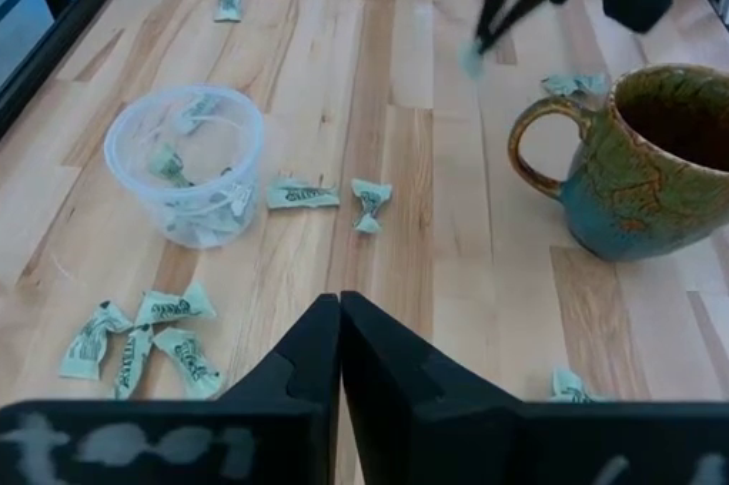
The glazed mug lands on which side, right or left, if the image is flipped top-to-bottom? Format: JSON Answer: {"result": "right"}
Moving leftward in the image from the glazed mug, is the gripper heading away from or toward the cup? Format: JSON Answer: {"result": "toward"}
